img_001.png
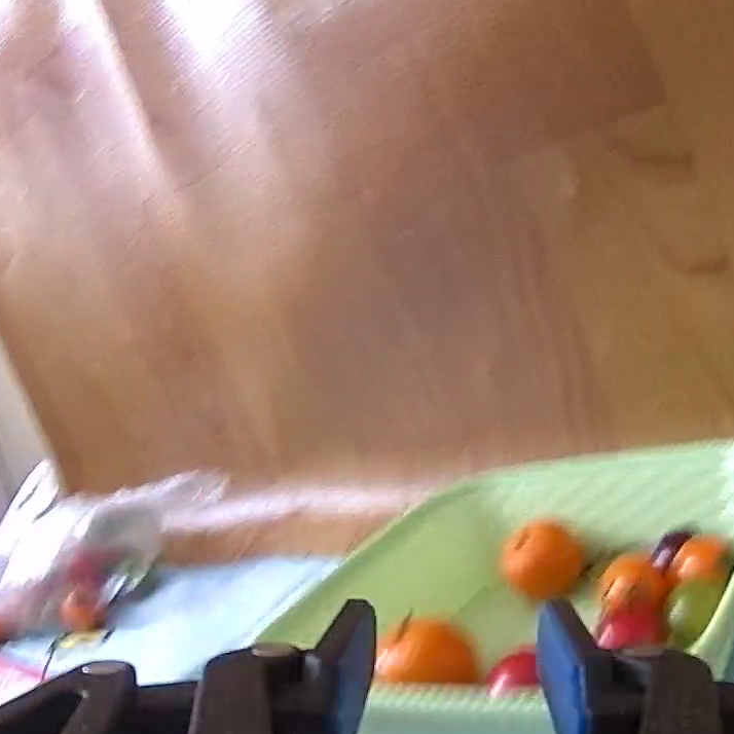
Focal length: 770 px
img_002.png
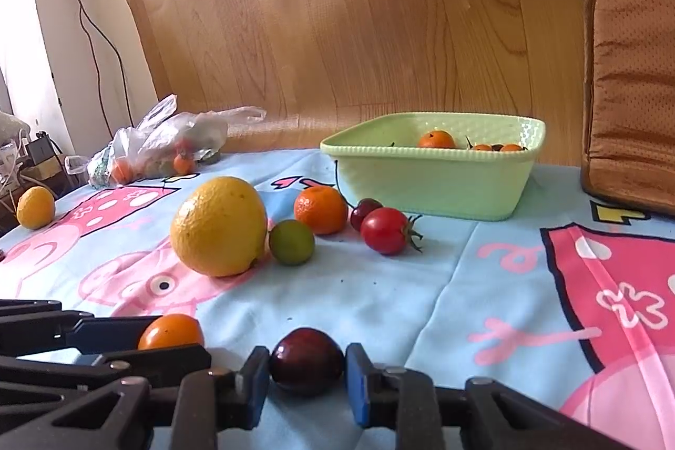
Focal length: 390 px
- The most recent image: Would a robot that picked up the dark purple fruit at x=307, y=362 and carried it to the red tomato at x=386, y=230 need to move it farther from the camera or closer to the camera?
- Farther.
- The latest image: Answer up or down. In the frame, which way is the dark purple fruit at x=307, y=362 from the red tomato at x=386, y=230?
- Down.
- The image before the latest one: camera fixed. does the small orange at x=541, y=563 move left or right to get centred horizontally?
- Left.
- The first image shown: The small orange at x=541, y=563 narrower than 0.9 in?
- No.
